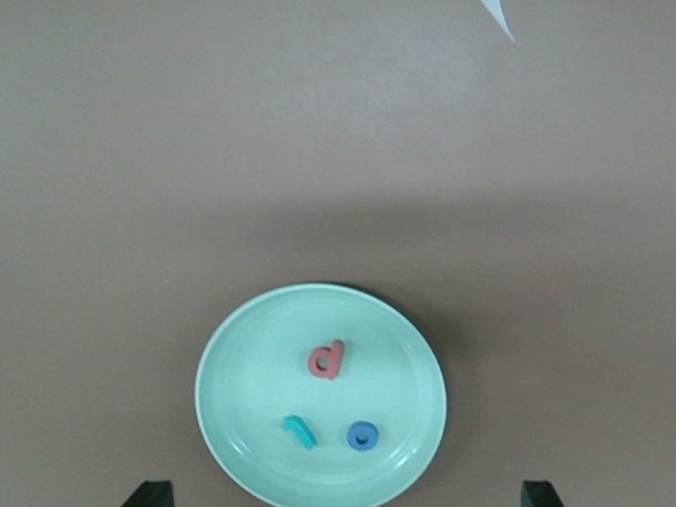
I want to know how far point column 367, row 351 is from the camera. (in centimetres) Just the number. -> 47.5
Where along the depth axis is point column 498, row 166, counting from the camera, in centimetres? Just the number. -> 44.1
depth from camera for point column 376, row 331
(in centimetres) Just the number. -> 47.1
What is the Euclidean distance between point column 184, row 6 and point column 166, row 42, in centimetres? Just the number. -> 2.9
